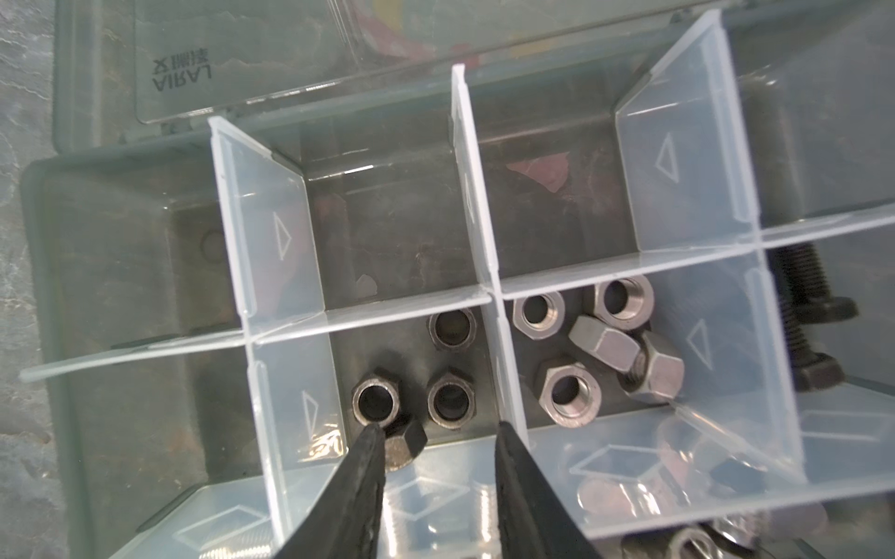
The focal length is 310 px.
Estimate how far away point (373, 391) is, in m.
0.14
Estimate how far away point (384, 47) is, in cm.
14.8
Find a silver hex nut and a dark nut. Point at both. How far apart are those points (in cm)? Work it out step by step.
Silver hex nut: at (607, 344), depth ≈ 11.8 cm
Dark nut: at (449, 392), depth ≈ 14.1 cm
Offset across the image ≈ 6.4 cm
Depth offset = 14.1 - 11.8 = 2.3 cm
Total distance = √(offset across the image² + depth offset²) = √(6.4² + 2.3²) = 6.8 cm
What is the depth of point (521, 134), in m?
0.14
